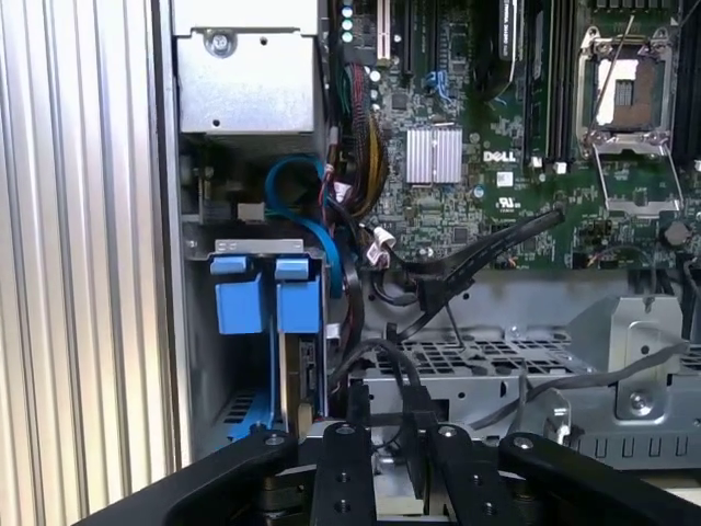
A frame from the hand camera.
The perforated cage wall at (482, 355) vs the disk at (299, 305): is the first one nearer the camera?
no
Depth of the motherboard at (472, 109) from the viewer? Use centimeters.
Roughly 34.2 cm.
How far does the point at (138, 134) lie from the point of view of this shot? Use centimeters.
Looks like 35.9 cm.
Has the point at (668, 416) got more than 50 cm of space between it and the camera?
no
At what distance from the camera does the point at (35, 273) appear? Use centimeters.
36.5 cm, roughly.
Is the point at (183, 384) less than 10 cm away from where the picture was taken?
no
